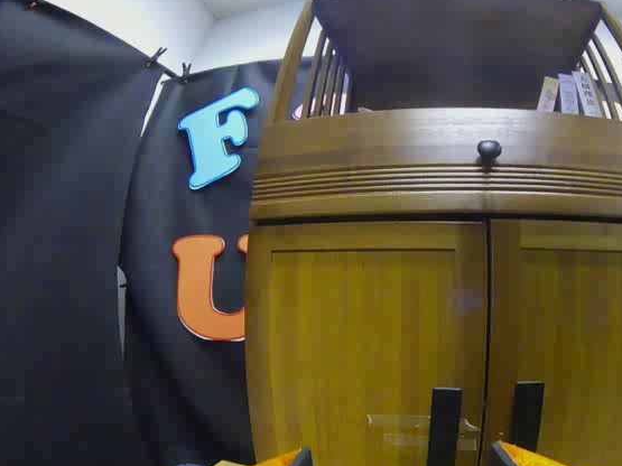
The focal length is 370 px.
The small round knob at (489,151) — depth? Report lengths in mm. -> 314
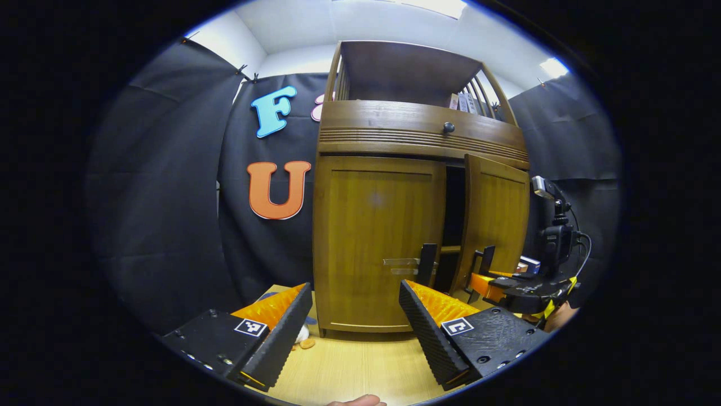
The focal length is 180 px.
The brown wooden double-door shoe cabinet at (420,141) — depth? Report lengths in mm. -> 323
